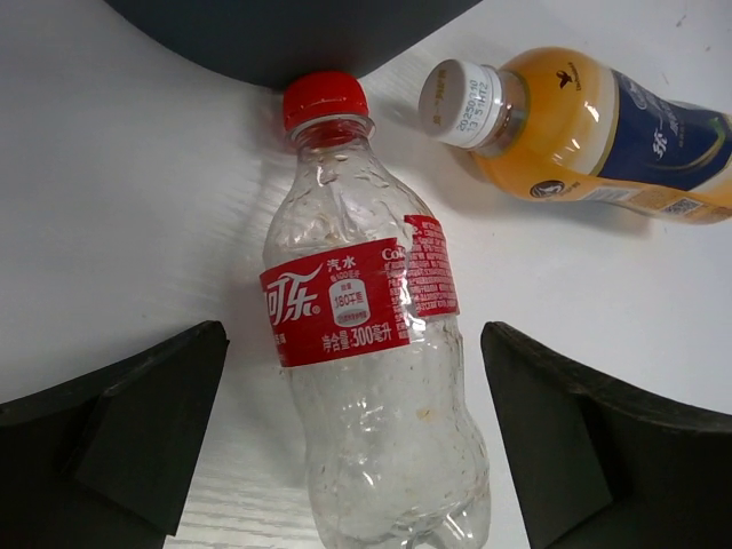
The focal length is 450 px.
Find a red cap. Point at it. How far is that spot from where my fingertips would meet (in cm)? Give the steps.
Where the fingertips would meet: at (351, 330), depth ≈ 14.9 cm
Red cap: at (318, 94), depth ≈ 14.3 cm
Ahead = object depth - fingertip depth = 14.3 - 14.9 = -0.6 cm
Right of the fingertips ≈ -1.0 cm
Down from the fingertips ≈ -7.6 cm
Total distance = √(ahead² + right² + down²) = √((-0.6)² + (-1.0)² + (-7.6)²) = 7.7 cm
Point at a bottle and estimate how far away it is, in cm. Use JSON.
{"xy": [357, 279], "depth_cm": 12.0}
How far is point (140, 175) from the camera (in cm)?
14.2
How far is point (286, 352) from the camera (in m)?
0.12
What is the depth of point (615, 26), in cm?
28.5
